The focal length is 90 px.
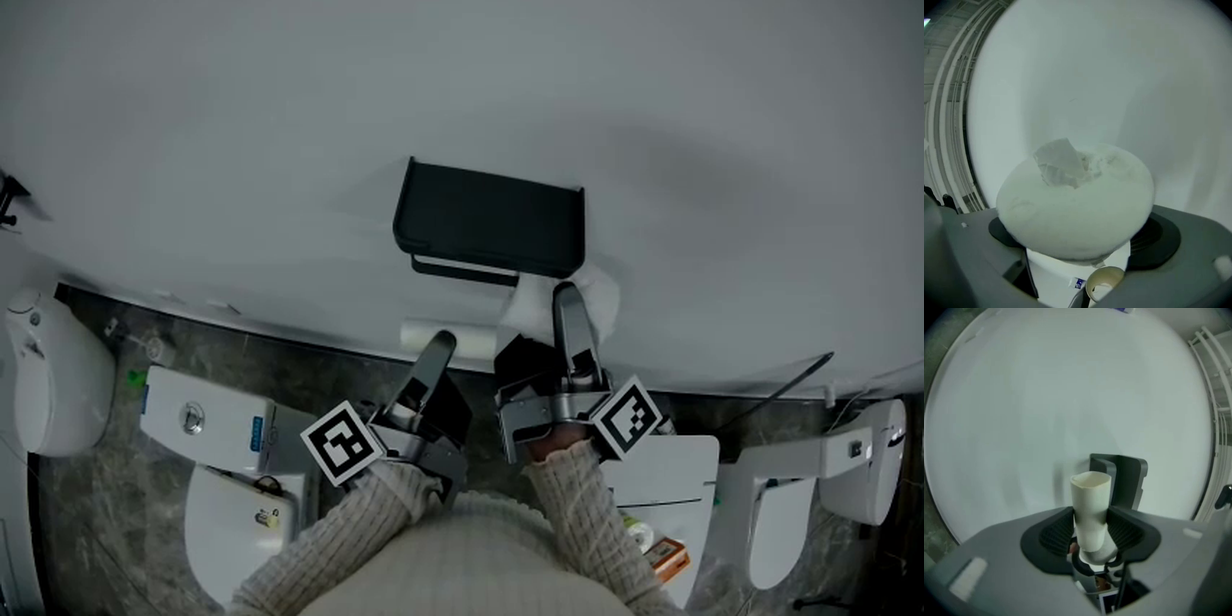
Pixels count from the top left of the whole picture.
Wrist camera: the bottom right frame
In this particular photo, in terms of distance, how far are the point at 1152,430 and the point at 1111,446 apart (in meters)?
0.15

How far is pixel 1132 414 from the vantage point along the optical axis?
20.6cm

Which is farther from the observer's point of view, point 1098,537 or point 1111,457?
point 1111,457

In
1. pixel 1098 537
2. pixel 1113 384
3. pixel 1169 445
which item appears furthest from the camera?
pixel 1169 445

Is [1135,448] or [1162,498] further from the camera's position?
[1162,498]

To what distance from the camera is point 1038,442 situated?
0.20 m

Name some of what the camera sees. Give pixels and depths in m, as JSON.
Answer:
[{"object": "holder", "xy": [1127, 479], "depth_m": 0.183}]

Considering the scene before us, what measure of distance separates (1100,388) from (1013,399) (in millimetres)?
223

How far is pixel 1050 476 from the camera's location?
0.700ft

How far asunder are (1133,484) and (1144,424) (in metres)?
0.18

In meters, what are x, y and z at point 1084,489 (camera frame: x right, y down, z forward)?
(0.006, 0.028, 0.089)

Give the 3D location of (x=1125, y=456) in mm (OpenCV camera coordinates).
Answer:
(108, -12, 191)

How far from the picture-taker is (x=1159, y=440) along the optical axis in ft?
0.73

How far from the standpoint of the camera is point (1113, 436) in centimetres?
21.2

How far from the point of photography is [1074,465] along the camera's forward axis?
0.21 metres

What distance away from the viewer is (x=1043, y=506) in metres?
0.22

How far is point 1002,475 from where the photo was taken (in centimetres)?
20.2

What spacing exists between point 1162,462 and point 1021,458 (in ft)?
1.38
